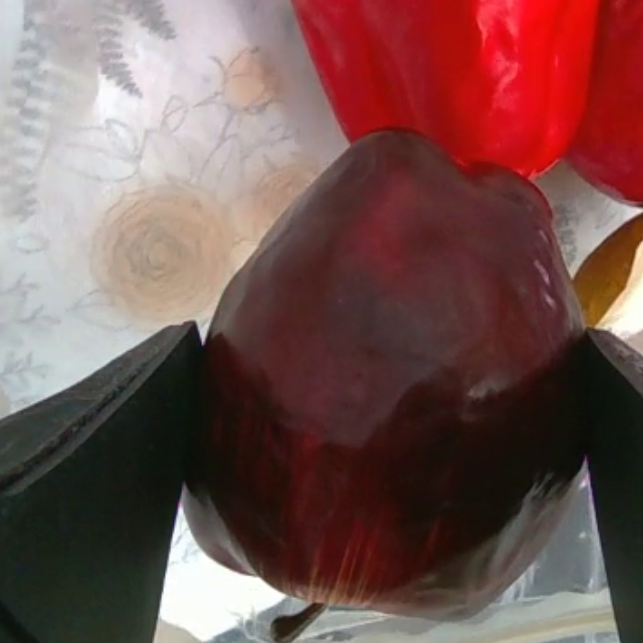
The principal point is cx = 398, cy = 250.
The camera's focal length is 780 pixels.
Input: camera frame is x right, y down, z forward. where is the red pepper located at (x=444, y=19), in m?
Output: (0.011, -0.057, 0.194)
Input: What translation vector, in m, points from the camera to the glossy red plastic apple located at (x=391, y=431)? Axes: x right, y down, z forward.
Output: (-0.001, 0.027, 0.114)
